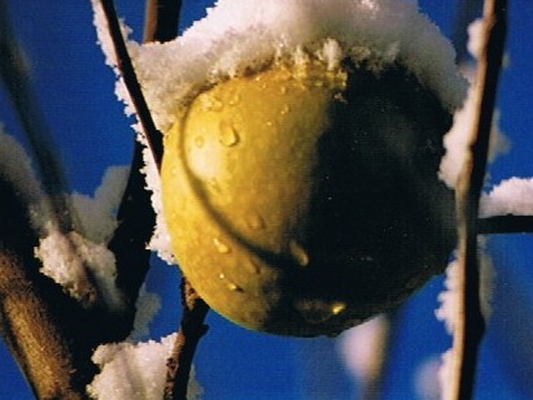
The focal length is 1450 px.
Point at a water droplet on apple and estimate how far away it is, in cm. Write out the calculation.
Location: (319, 309)
Endpoints: (297, 309), (345, 308)
Size in the image = √((345 − 297)² + (309 − 308)²) = 48 px
Real size ≈ 1.2 cm
Distance from the camera = focal length × real size ÷ size in the image = 1450 × 1.2 ÷ 48 = 36.2 cm
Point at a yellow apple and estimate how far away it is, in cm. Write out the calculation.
Location: (309, 194)
Endpoints: (169, 230), (438, 160)
Size in the image = √((438 − 169)² + (230 − 160)²) = 278 px
Real size ≈ 6.5 cm
Distance from the camera = focal length × real size ÷ size in the image = 1450 × 6.5 ÷ 278 = 33.9 cm
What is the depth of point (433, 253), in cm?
34.9
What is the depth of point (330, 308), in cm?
34.9
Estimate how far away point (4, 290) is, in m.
0.433
